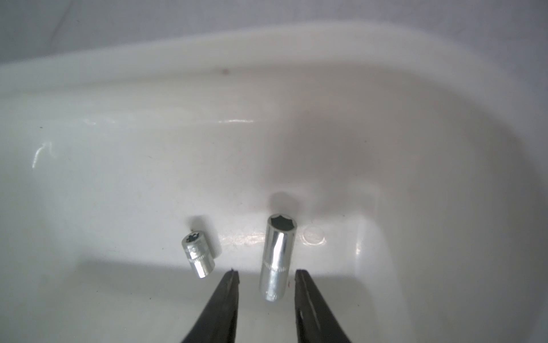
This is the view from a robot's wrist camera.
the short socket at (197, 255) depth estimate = 12.6 centimetres
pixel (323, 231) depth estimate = 11.0 centimetres
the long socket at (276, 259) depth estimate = 10.6 centimetres
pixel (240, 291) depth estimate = 13.6 centimetres
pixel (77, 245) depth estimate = 15.2 centimetres
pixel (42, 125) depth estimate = 12.1 centimetres
